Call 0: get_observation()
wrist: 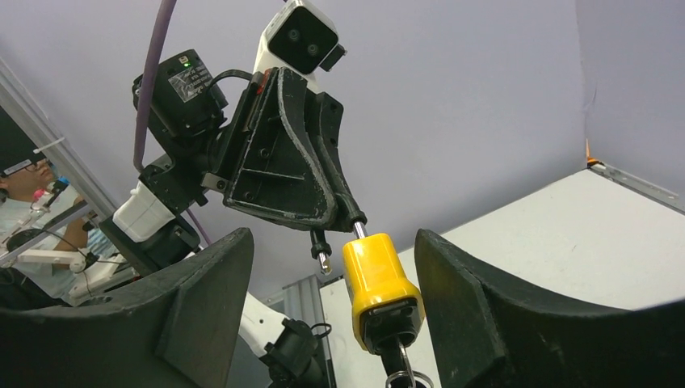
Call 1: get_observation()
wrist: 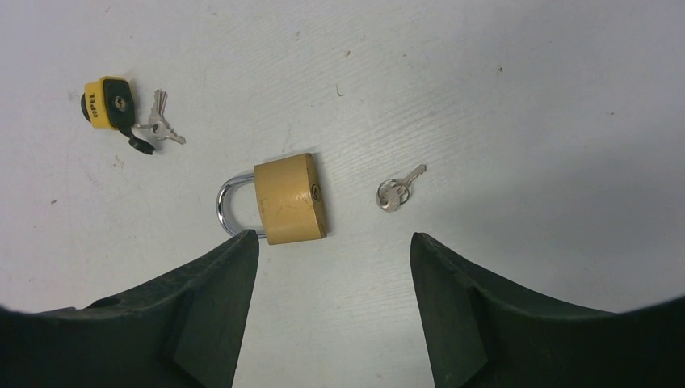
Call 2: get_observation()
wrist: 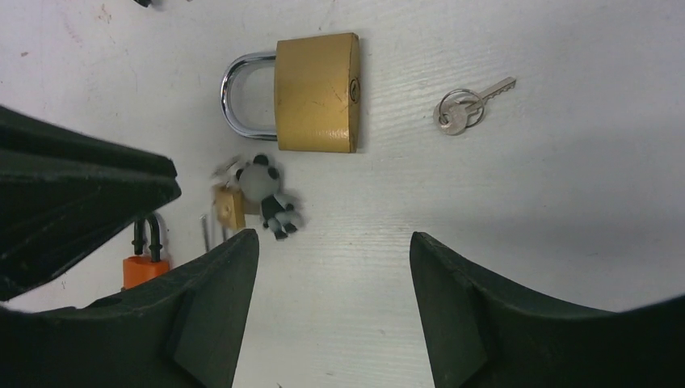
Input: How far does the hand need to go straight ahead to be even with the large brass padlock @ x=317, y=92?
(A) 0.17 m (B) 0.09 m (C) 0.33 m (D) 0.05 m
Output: B
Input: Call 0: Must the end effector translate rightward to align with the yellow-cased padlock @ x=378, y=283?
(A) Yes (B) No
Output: A
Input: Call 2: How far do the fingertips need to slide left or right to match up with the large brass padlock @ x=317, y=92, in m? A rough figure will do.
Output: left: 0.01 m
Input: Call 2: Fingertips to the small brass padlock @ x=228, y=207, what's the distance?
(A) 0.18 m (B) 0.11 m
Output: B
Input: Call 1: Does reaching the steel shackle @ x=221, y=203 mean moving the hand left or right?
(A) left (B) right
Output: A
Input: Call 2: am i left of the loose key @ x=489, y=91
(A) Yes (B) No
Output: A
